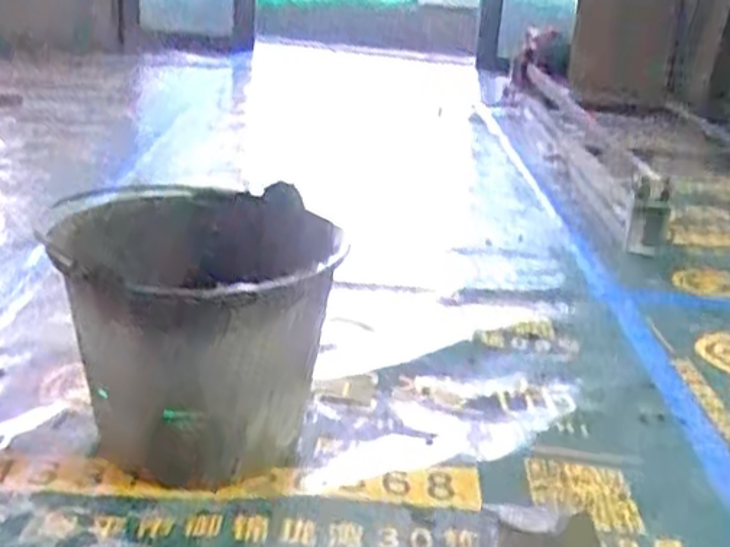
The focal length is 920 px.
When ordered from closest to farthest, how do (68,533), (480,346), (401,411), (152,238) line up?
1. (68,533)
2. (152,238)
3. (401,411)
4. (480,346)

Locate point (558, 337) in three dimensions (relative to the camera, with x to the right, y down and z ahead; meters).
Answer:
(0.289, 0.096, 1.361)

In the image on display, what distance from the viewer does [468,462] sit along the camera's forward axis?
1.068 meters

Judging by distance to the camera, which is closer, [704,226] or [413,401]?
[413,401]

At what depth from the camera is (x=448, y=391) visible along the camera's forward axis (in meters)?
1.225

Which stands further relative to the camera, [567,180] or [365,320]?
[567,180]

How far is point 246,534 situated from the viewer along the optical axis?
35.81 inches

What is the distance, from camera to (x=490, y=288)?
1636mm

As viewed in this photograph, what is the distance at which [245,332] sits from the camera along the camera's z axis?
2.991 feet

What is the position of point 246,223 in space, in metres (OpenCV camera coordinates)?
(-0.130, -0.055, 1.016)

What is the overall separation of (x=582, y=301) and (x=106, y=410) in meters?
0.797

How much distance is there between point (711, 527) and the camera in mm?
966

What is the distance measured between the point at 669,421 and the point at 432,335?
41.5 cm

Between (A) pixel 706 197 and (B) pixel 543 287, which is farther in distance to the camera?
(A) pixel 706 197

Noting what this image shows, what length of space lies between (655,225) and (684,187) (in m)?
0.419

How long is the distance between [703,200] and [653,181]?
0.404 meters

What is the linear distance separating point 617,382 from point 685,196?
1.179 m

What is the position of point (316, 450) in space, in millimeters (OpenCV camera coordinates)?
(-57, 208, 1077)

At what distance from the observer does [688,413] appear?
1191 mm

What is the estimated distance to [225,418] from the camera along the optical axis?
0.973 m

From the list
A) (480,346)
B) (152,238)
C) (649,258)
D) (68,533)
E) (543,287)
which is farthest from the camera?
(649,258)

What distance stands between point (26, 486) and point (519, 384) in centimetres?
61.0

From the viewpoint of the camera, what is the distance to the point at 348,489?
39.50 inches
